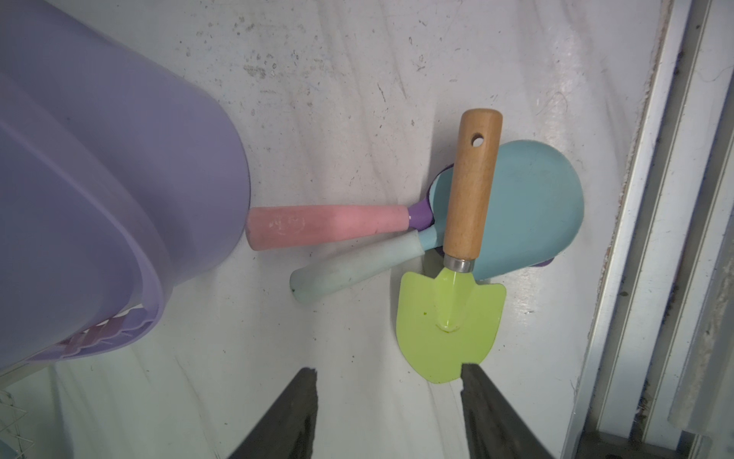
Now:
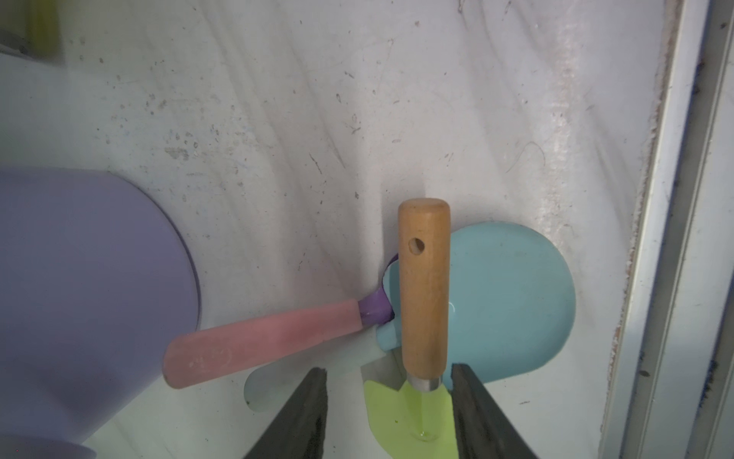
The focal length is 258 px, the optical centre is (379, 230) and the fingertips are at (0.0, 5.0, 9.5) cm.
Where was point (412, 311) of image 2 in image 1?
[464, 196]
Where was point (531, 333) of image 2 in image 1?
[547, 232]
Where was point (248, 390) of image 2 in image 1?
[294, 281]
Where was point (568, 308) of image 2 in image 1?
[578, 216]
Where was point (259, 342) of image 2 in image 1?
[327, 218]
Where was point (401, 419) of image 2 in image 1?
[429, 310]
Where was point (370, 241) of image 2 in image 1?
[418, 163]
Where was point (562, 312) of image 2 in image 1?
[573, 219]
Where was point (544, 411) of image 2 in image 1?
[545, 321]
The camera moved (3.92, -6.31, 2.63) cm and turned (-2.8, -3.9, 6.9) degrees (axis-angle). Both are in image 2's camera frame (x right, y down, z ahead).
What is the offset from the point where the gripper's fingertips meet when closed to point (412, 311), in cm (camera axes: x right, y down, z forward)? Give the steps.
Match in image 1: (464, 196)
Lens distortion: small
Corrected for the turn = (464, 196) rotated by (2.8, 3.9, -6.9) degrees = (479, 171)
Shift in y = 171 - 311 = -140 px
Pixels from centre = 171 - 230 = -59 px
Depth = (focal length * move down - pixels from centre * move ahead) / shift = (258 * (-6.31) - (-59) * 2.63) / (-140) = (-1627.98 - (-155.17)) / (-140) = -1472.81 / (-140) = 10.5 cm
Right of the camera ~ 1.4 cm
Down from the camera ~ 3.1 cm
From the fingertips = (right, down, depth) - fingertips = (1.4, 3.1, 10.5) - (0.0, 5.0, 9.5) = (1.4, -1.9, 1.0) cm
Between the fingers? no
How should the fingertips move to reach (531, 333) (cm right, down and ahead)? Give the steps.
Match in image 1: (547, 232)
Lens distortion: small
Corrected for the turn = (547, 232) rotated by (2.8, 3.9, -6.9) degrees = (572, 197)
Shift in y = 197 - 333 = -136 px
Pixels from centre = 197 - 230 = -33 px
Depth = (focal length * move down - pixels from centre * move ahead) / shift = (258 * (-6.31) - (-33) * 2.63) / (-136) = (-1627.98 - (-86.79)) / (-136) = -1541.19 / (-136) = 11.3 cm
Right of the camera ~ 6.6 cm
Down from the camera ~ 4.2 cm
From the fingertips = (right, down, depth) - fingertips = (6.6, 4.2, 11.3) - (0.0, 5.0, 9.5) = (6.6, -0.8, 1.8) cm
Between the fingers? no
